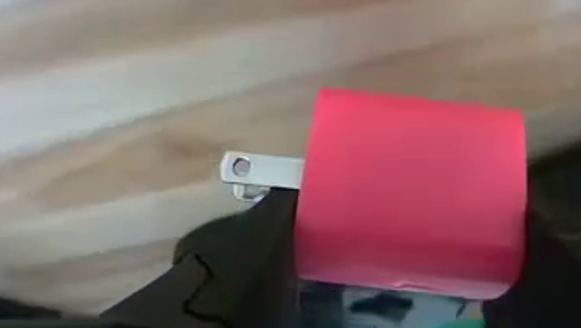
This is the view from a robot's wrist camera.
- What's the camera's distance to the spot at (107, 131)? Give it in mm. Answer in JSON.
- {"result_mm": 162}
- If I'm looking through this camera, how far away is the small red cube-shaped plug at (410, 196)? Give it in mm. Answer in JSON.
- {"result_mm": 97}
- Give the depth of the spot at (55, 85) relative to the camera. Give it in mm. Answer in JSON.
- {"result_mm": 141}
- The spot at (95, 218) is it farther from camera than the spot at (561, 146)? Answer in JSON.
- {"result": true}
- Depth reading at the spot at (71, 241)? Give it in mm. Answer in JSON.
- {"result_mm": 244}
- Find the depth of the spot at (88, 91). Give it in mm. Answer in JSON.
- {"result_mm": 145}
